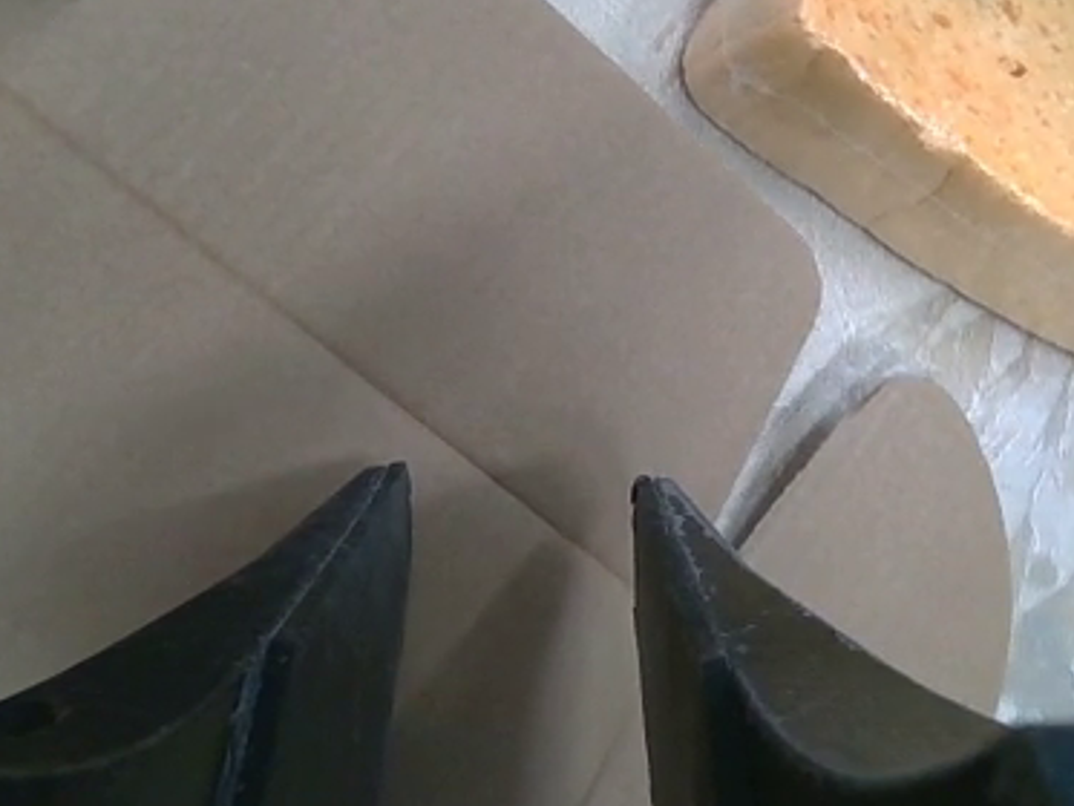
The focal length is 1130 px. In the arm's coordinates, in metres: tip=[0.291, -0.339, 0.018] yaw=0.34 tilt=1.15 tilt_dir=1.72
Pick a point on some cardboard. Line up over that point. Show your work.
Cardboard: at (38, 286)
Where the gripper would land: (492, 509)
Offset right in the picture ≈ -0.061 m
Offset up in the picture ≈ 0.024 m
Picture right, in the arm's axes = (cos(yaw), sin(yaw)) = (cos(0.34), sin(0.34)) = (0.943, 0.333)
Picture up, in the arm's axes = (-sin(yaw), cos(yaw)) = (-0.333, 0.943)
Move = offset right · picture right + offset up · picture up = -0.061 · (0.943, 0.333) + 0.024 · (-0.333, 0.943) = (-0.066, 0.002) m
Goal = tip + move = (0.291, -0.339) + (-0.066, 0.002) = (0.225, -0.337) m
Distance to move = √((-0.066)² + 0.002²) = 0.066 m
Lined up to begin with (within 0.02 m)? 0.066 ≥ 0.02, so no
